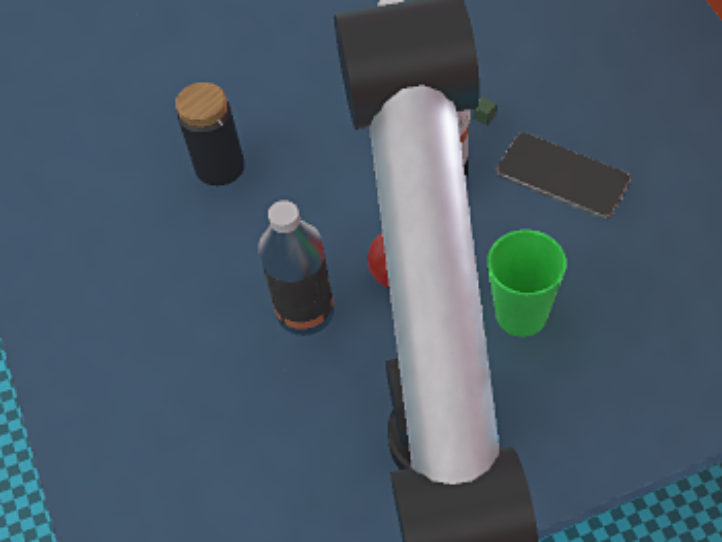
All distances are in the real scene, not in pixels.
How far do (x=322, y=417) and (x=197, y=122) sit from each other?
36.3cm

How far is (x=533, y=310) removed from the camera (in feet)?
3.81

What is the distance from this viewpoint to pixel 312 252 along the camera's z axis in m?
1.14

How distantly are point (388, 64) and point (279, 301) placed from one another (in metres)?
0.47

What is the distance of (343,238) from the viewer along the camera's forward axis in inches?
51.76

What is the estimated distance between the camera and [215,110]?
1.27 metres

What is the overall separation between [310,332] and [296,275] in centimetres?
11.8

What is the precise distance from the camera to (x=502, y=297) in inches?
45.57

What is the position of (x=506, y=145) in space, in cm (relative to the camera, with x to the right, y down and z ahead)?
(18.0, -15.6, 137.5)

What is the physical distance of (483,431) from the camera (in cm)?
77.0

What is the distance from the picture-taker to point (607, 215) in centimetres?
129.6

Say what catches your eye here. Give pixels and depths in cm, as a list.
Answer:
- phone (564, 176): 133.2 cm
- jar (209, 132): 128.4 cm
- bottle (296, 271): 113.8 cm
- cup (524, 273): 122.2 cm

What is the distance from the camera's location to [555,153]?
1352mm

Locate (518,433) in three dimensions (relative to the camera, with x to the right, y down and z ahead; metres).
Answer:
(0.167, 0.173, 1.158)
